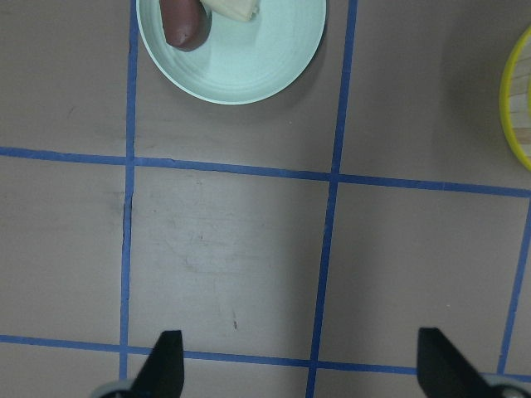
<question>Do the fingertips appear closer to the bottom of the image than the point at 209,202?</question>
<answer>Yes.</answer>
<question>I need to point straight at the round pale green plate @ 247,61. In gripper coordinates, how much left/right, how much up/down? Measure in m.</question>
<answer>It's 0.035 m left and 0.184 m up in the gripper's frame.</answer>
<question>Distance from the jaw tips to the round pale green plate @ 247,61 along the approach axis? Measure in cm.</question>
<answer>29.3 cm from the fingertips.</answer>
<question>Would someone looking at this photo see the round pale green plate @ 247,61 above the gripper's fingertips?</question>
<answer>Yes.</answer>
